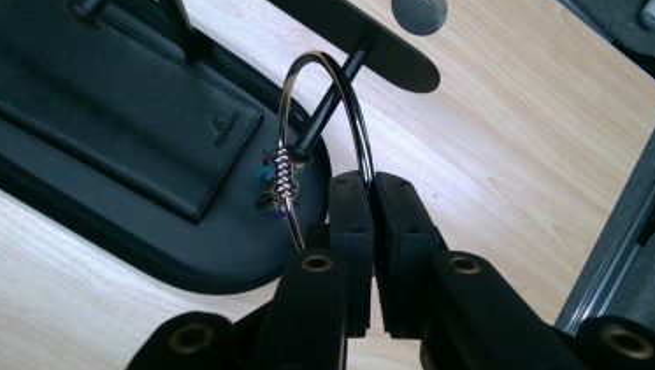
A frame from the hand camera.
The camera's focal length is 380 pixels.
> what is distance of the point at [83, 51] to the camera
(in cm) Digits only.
27
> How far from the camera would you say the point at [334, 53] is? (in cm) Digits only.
31
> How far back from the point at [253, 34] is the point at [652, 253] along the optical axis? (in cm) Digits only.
81
